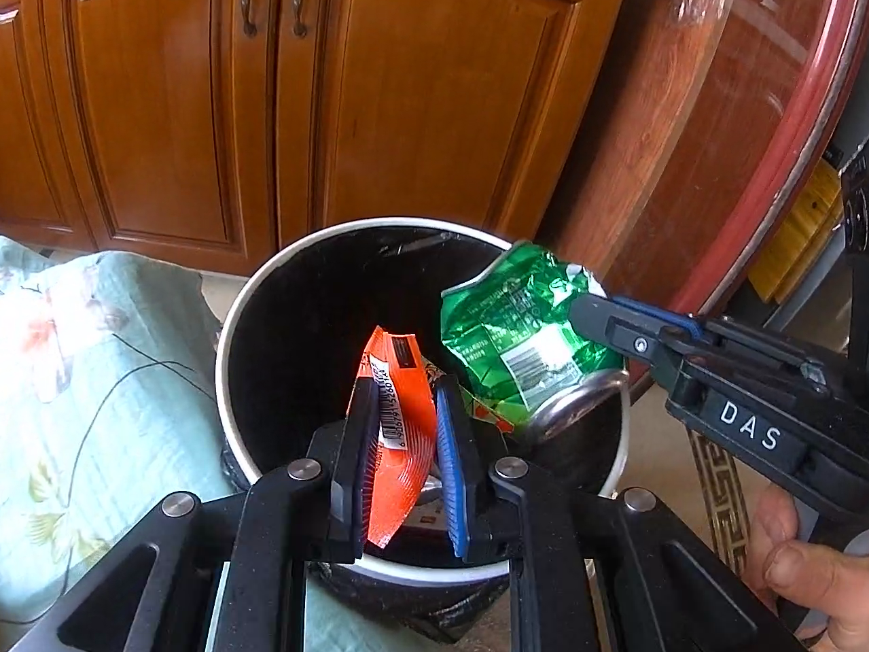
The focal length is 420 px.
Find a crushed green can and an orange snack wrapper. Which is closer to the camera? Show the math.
Crushed green can: pixel (509, 328), depth ≈ 16.8 cm
Orange snack wrapper: pixel (397, 416), depth ≈ 12.1 cm
Comparison: 12.1 < 16.8
Closer to the camera: orange snack wrapper
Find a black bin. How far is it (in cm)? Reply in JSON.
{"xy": [237, 362], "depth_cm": 17.0}
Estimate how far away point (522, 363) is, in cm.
16.3
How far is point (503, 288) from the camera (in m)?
0.173
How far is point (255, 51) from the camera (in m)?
0.481
